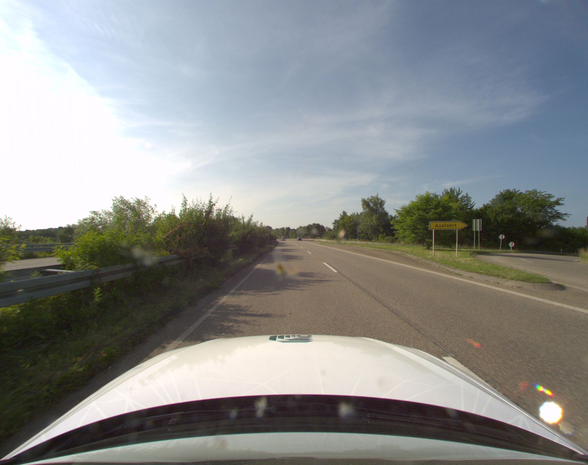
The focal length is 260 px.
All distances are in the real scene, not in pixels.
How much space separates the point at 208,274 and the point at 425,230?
77.0ft

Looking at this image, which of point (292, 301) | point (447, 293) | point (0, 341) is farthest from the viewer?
point (447, 293)

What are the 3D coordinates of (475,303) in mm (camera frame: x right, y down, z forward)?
(3873, 1504, 5735)

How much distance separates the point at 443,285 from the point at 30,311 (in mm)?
8865

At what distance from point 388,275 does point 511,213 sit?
4884cm

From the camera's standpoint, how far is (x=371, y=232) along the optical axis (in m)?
57.4

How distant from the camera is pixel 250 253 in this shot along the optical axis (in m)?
19.6

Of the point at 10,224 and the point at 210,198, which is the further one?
the point at 10,224

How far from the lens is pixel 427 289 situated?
7.19m

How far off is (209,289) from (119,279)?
2.34m

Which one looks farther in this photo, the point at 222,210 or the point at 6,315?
the point at 222,210

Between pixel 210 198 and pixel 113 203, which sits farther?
pixel 113 203

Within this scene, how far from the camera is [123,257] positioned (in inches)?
206

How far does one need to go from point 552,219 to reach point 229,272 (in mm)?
63363

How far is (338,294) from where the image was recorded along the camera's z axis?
6.79 m

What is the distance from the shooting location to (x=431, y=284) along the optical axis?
7946mm

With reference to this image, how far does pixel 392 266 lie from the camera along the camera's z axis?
12328mm

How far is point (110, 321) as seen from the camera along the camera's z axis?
4.06m

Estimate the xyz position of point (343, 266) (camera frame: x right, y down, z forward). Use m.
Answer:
(2.38, 1.64, 12.83)

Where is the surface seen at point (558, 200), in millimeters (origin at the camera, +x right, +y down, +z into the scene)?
(47606, -5737, 48832)

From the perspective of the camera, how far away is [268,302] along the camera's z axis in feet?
20.2

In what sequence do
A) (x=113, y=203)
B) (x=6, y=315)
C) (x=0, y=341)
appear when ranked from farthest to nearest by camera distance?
1. (x=113, y=203)
2. (x=6, y=315)
3. (x=0, y=341)

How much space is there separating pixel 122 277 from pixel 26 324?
7.22ft
